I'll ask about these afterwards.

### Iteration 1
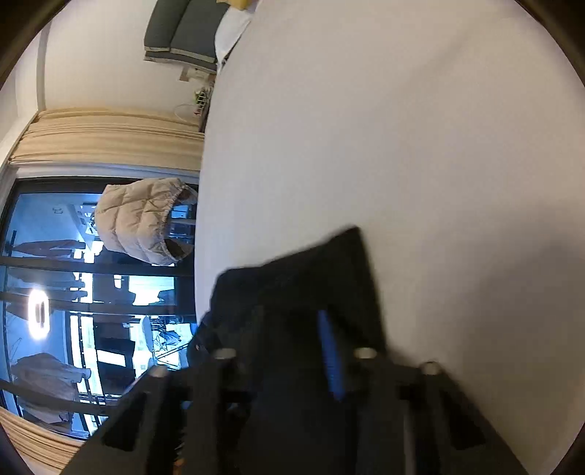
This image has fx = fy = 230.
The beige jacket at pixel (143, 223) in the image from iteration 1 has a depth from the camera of 4 feet.

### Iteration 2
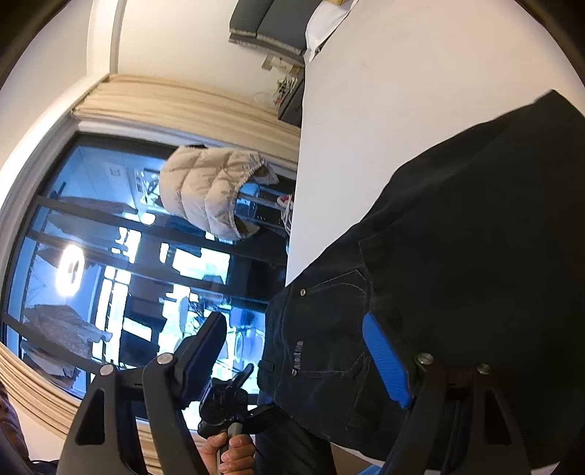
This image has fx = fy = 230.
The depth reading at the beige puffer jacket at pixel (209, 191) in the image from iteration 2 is 4 feet.
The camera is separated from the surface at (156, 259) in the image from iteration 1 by 4 feet.
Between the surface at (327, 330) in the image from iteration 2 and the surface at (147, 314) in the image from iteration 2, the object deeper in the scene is the surface at (147, 314) in the image from iteration 2.
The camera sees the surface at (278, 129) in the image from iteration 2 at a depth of 6 feet.
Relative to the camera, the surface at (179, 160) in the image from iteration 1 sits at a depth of 5 feet.
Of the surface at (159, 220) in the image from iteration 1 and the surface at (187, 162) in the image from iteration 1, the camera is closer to the surface at (159, 220) in the image from iteration 1.
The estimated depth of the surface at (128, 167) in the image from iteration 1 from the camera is 5 feet.
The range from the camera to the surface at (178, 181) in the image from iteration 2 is 4 feet.
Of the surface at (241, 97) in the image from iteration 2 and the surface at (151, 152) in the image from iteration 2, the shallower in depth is the surface at (151, 152) in the image from iteration 2.
